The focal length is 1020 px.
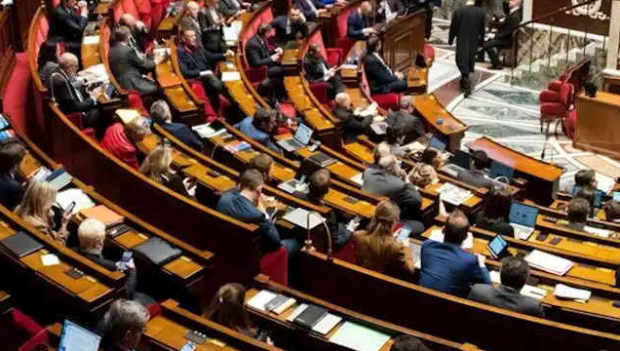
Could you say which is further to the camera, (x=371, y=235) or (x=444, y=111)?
(x=444, y=111)

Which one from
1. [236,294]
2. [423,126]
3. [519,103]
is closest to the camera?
[236,294]

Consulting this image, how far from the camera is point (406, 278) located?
240 inches

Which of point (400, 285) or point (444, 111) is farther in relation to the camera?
point (444, 111)

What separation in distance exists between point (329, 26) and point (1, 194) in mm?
6206

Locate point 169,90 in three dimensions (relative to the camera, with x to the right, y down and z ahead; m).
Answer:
(-1.23, -0.74, 8.85)

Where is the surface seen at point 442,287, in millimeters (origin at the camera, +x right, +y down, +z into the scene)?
(750, 635, 5889)

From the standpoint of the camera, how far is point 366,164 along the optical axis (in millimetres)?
8289

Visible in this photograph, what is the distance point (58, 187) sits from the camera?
6312mm

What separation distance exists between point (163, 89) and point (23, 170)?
2.35 meters

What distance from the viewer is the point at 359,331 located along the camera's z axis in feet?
17.3

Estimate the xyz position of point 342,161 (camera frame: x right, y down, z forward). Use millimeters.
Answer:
(258, -113, 8170)

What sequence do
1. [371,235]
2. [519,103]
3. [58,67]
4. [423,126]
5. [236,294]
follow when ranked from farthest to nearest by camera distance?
[519,103]
[423,126]
[58,67]
[371,235]
[236,294]

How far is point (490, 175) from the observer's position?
884cm

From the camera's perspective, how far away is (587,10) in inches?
522

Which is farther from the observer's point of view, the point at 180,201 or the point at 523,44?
the point at 523,44

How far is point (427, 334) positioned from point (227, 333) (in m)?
1.22

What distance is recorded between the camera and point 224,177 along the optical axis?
7113 mm

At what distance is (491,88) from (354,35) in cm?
198

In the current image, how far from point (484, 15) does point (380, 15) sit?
1266 mm

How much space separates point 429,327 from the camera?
5724 mm

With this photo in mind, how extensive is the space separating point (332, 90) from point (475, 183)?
102 inches

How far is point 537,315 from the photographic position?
18.3 ft
